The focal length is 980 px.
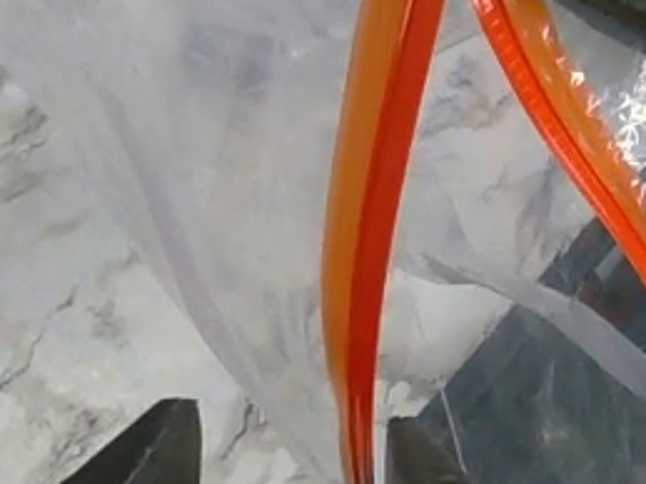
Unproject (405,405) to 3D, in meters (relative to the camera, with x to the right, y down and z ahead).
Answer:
(0.042, 0.084, 0.498)

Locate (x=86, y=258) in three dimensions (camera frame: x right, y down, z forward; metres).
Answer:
(-0.097, 0.007, 0.400)

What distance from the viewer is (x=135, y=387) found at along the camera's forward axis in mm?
406

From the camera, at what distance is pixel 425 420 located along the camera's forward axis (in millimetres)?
505

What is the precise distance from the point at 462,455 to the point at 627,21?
40.1 centimetres

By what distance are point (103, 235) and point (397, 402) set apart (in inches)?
7.00

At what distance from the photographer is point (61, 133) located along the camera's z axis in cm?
40.0

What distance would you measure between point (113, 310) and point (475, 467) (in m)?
0.222

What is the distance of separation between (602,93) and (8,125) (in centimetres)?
29.5

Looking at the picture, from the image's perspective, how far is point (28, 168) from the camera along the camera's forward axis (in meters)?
0.390

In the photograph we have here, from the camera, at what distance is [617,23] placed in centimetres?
14.1

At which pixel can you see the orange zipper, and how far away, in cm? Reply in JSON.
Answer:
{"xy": [395, 130], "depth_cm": 11.9}

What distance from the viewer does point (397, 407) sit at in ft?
1.620

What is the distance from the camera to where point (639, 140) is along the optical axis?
14.5cm

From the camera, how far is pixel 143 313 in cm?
41.3

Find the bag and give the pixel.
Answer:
[145,6]
